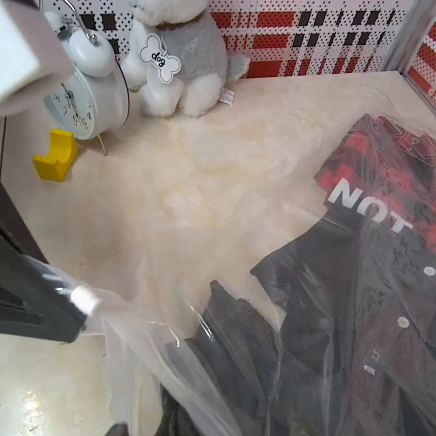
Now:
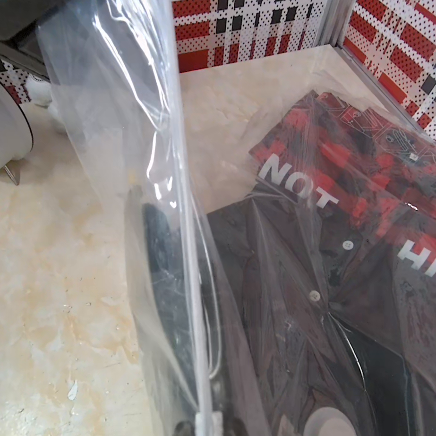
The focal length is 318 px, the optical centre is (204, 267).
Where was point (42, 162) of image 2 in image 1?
[129, 139]
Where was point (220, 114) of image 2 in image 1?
[293, 119]
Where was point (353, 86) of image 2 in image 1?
[418, 111]
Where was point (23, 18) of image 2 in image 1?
moved
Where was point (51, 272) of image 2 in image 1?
[134, 236]
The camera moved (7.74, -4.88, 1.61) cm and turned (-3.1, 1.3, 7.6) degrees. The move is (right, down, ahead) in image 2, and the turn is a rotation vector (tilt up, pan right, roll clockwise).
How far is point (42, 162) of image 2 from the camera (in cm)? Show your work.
Match in image 1: (129, 139)
Lens distortion: small, but non-square pixels can throw off triangulation
Estimated depth: about 43.8 cm
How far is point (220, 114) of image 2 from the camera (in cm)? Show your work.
Match in image 1: (293, 119)
Lens distortion: small, but non-square pixels can throw off triangulation
Estimated depth: about 50.0 cm
